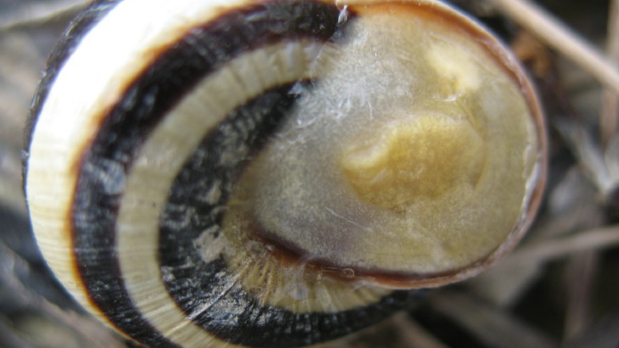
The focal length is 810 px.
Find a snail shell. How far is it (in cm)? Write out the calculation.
Location: (274, 151)
Endpoints: (25, 165), (544, 141)
Span in pixels = √((544 - 25)² + (165 - 141)²) = 520 px
Real span ≈ 2.1 cm
Distance from the camera = focal length × real span / span in pixels = 810 × 2.1 / 520 = 3.3 cm
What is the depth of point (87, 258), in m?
0.031
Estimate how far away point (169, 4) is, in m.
0.030
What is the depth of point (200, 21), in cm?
3.0
